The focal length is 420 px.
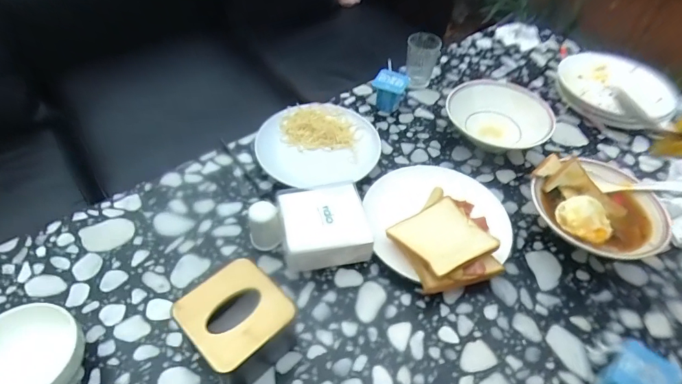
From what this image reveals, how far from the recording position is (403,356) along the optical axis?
0.534m

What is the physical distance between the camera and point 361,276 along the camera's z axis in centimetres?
60.4

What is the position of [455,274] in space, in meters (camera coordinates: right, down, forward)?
(0.154, 0.111, 0.560)

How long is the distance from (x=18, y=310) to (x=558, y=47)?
1.184 meters

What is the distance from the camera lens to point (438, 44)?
90.6 cm

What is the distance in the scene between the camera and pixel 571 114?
0.873m

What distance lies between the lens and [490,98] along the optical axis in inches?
32.56

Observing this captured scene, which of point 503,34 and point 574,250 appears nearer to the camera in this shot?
point 574,250

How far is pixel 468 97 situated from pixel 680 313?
475 mm

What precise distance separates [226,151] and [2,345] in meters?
0.406

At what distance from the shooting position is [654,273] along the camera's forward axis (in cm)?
61.3

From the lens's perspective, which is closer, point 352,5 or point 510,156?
point 510,156

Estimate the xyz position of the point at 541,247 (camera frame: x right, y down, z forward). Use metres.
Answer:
(0.310, 0.085, 0.648)

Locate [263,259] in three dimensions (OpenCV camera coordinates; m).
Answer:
(-0.114, 0.099, 0.612)

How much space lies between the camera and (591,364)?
0.529 metres

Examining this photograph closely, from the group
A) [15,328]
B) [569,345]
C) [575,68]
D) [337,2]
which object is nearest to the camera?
[15,328]

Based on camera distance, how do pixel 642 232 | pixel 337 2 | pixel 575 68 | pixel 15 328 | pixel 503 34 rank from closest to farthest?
pixel 15 328
pixel 642 232
pixel 575 68
pixel 503 34
pixel 337 2

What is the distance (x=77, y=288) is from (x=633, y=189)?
83.3cm

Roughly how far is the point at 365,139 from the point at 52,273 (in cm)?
53.5

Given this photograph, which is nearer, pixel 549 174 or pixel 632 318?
pixel 632 318

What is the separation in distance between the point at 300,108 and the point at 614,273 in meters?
0.590

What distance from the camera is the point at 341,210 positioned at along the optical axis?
1.998 ft

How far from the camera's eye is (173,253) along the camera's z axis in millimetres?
617
